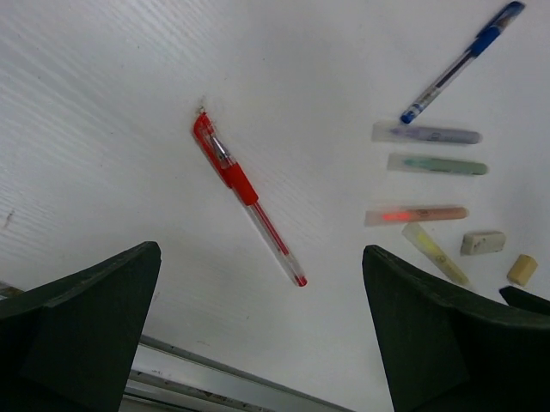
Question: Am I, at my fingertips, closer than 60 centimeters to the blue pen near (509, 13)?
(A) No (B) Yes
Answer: B

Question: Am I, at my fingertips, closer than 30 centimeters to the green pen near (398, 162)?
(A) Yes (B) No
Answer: A

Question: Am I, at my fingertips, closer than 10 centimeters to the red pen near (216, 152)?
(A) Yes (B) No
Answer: A

